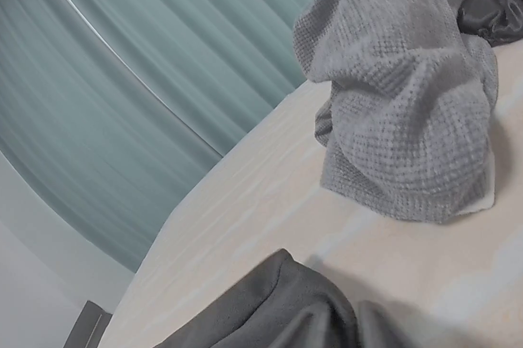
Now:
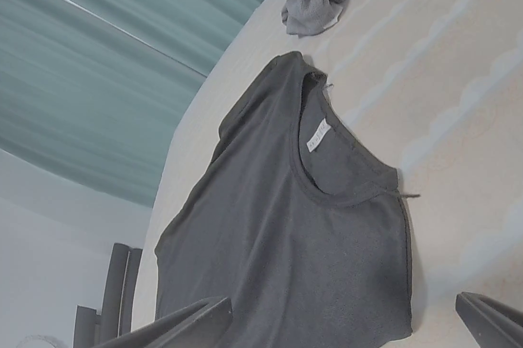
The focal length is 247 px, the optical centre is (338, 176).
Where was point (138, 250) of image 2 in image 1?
[108, 317]
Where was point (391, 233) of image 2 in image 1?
out of view
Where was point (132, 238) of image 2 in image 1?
[106, 301]
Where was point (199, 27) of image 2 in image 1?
[224, 102]
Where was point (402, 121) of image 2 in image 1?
out of view
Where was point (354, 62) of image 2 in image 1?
out of view
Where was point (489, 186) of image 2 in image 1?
out of view
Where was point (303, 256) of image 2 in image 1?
out of view
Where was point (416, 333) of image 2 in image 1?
out of view
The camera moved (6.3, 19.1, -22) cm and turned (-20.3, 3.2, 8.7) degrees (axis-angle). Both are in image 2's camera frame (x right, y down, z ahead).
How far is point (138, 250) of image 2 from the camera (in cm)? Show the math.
Same point in image 1: (108, 317)
Lens distortion: too large to triangulate
Estimated depth ≈ 186.4 cm
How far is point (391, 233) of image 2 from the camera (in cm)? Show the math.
Same point in image 1: out of view, so can't triangulate
Estimated depth ≈ 15.0 cm
